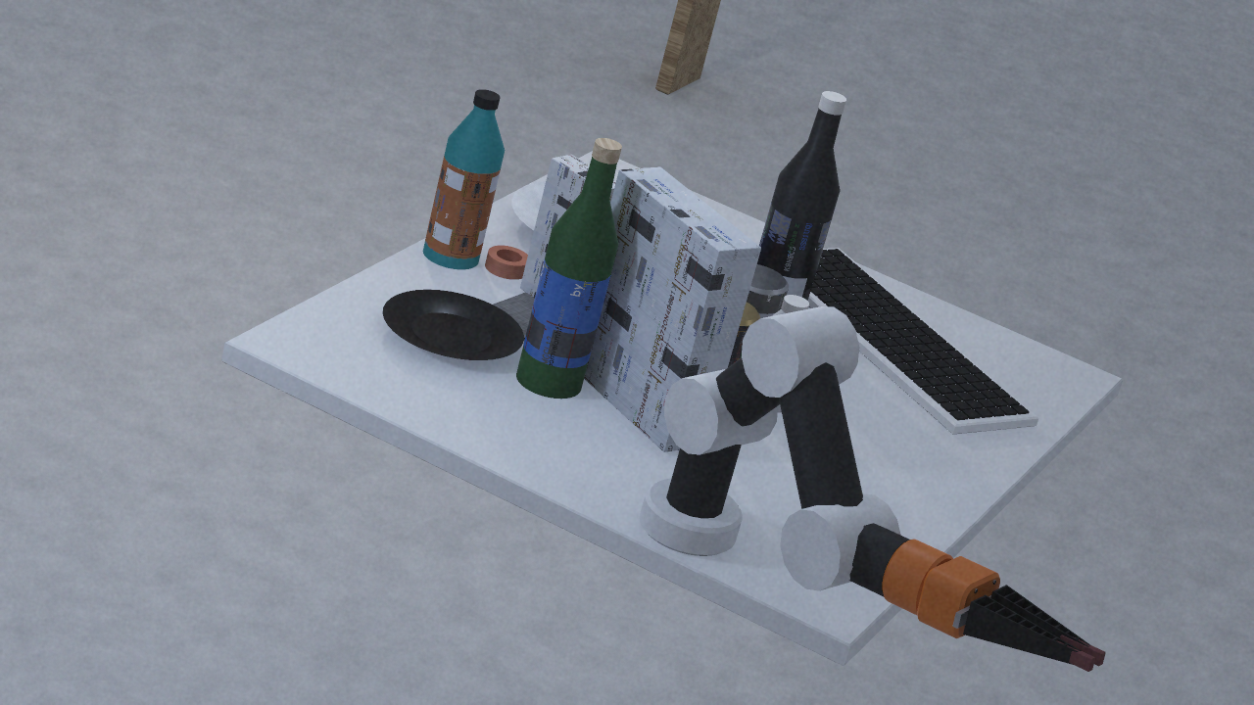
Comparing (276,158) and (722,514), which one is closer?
(722,514)

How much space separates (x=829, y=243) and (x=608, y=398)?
2.316m

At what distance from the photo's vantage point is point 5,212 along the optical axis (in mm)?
4835

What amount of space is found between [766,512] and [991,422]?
41.6cm

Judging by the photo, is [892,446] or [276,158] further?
[276,158]

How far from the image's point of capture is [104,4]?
225.58 inches

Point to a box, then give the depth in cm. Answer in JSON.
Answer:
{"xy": [666, 297], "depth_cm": 315.4}

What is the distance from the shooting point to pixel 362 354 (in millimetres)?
3228

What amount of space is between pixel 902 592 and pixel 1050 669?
1.640 metres

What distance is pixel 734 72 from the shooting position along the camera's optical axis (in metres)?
6.208

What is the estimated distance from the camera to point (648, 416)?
10.503ft

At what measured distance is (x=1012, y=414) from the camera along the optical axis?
344.4 cm

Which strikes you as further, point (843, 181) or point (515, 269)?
point (843, 181)

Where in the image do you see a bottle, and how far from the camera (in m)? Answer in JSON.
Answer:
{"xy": [466, 187], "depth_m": 3.424}

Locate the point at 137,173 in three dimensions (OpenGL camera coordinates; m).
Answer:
(-0.864, 0.316, -5.086)

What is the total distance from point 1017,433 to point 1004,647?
0.975 metres

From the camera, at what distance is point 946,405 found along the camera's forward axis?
3419 mm

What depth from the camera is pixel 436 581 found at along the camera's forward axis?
4.135m

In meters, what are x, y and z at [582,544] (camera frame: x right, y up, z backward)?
(-0.067, -0.289, -4.319)
